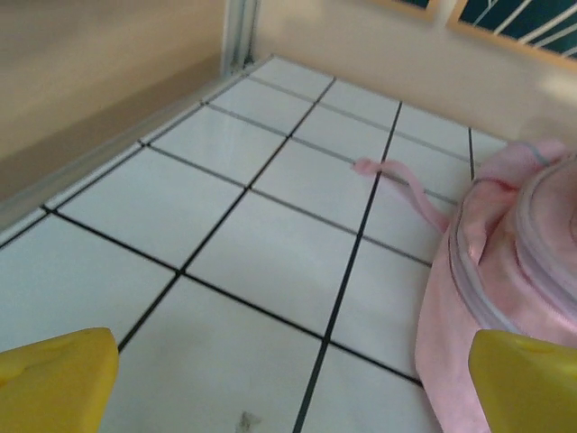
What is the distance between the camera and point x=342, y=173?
about 34.3 cm

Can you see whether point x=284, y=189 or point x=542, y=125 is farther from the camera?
point x=542, y=125

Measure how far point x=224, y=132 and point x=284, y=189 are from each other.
about 9.6 cm

